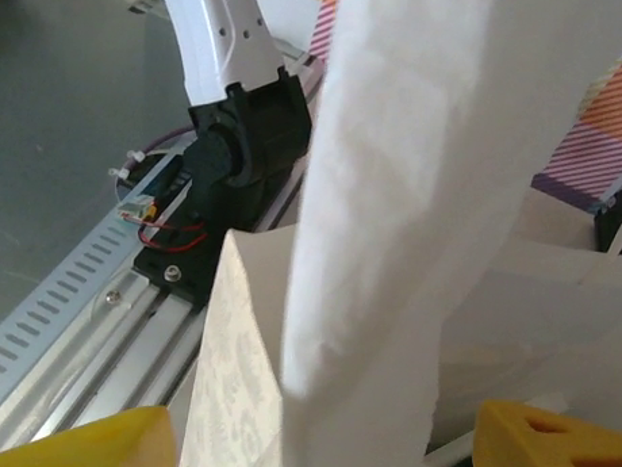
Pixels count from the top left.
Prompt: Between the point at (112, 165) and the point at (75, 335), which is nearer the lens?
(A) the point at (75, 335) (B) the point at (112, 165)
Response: A

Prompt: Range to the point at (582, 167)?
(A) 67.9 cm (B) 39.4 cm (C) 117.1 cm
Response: A

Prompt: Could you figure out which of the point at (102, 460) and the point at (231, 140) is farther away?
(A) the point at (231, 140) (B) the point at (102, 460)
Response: A

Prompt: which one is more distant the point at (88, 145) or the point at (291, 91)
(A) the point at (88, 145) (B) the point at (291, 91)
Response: A

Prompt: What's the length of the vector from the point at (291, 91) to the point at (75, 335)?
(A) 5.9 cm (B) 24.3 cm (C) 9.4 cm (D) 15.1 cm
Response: B

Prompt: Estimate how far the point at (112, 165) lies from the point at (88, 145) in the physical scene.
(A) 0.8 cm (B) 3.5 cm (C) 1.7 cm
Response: B

